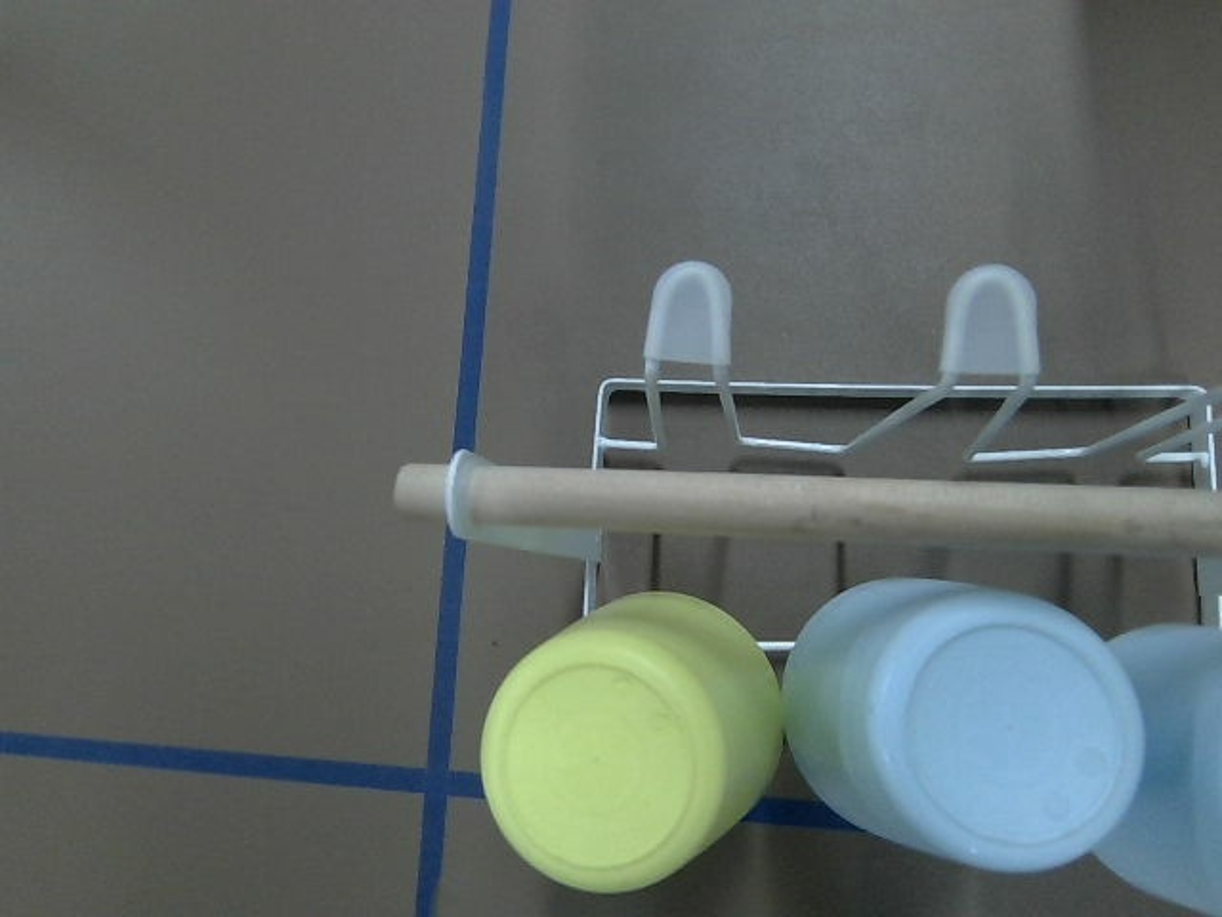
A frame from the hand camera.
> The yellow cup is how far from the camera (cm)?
The range from the camera to the yellow cup is 19.5 cm.
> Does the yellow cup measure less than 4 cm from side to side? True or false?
false
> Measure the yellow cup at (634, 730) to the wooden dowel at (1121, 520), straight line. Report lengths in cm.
Measured in 3D, the distance from the yellow cup at (634, 730) to the wooden dowel at (1121, 520) is 10.8 cm.
